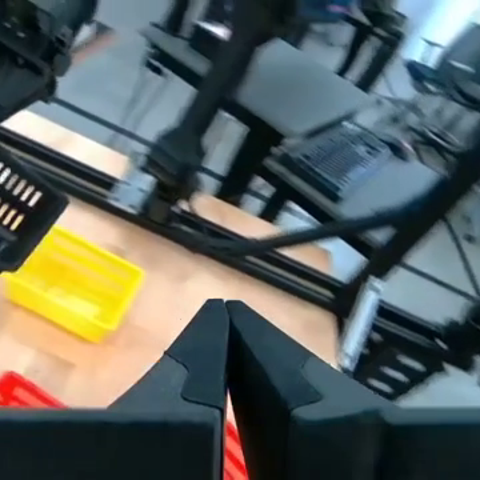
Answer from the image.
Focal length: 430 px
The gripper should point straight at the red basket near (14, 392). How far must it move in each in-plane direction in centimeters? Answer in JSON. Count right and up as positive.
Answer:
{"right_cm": -18.2, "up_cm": -23.0}
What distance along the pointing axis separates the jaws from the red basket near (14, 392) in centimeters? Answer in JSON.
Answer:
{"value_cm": 25.6}
